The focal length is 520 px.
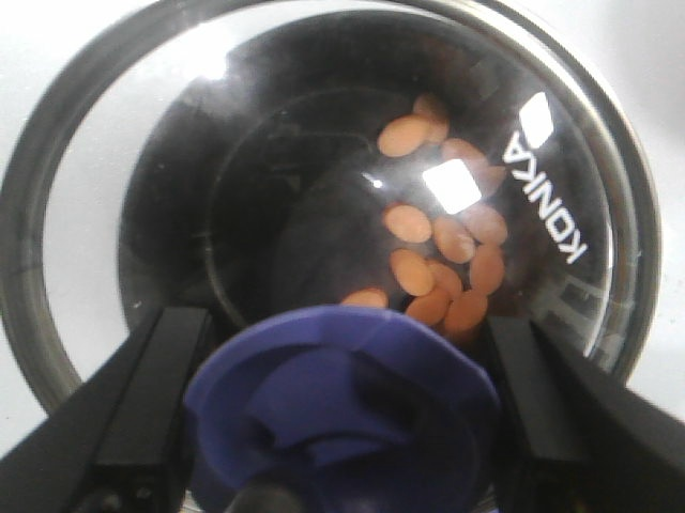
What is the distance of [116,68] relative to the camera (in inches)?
5.24

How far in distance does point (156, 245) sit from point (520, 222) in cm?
16.2

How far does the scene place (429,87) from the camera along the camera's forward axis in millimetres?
231

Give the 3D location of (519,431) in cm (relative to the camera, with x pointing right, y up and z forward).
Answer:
(2.8, -3.1, 8.3)

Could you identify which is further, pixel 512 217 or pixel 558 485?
pixel 512 217

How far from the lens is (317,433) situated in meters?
0.09

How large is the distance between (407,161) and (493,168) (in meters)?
0.04

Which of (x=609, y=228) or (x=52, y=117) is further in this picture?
(x=609, y=228)

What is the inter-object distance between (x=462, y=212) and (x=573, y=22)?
113 mm

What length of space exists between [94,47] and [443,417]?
124 mm

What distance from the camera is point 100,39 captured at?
0.14 meters

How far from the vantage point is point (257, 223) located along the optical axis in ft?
0.85

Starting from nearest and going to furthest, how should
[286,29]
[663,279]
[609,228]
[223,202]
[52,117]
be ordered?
[52,117]
[609,228]
[286,29]
[223,202]
[663,279]

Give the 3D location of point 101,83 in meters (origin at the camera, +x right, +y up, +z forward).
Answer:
(-0.061, 0.038, 0.134)

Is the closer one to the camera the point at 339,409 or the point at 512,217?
the point at 339,409

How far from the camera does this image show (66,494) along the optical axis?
0.207 ft

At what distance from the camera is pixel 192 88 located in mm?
235

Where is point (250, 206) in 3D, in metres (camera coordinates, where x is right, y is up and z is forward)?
(-0.046, 0.013, 0.259)

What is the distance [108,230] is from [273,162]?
9.4 cm

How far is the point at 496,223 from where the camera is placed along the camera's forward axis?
250mm

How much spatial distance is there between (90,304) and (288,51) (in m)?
0.17

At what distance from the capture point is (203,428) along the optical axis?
0.292 feet

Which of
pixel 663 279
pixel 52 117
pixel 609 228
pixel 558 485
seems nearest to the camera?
pixel 558 485
